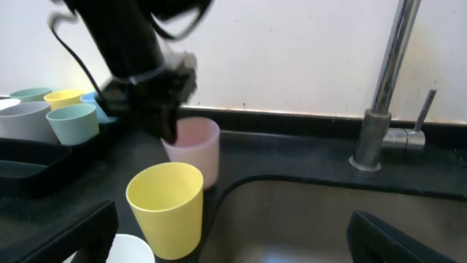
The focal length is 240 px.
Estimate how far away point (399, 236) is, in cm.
7.2
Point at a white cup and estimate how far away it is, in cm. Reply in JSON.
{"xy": [23, 120], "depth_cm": 41.0}
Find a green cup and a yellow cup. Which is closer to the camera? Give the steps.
Green cup: pixel (28, 95), depth ≈ 53.6 cm
Yellow cup: pixel (164, 189), depth ≈ 28.0 cm
Compare the depths: 28.0 < 53.6
Answer: yellow cup
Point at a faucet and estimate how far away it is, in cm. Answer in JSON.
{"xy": [378, 136], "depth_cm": 35.9}
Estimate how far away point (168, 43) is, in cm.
49.5
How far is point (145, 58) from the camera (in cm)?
22.6
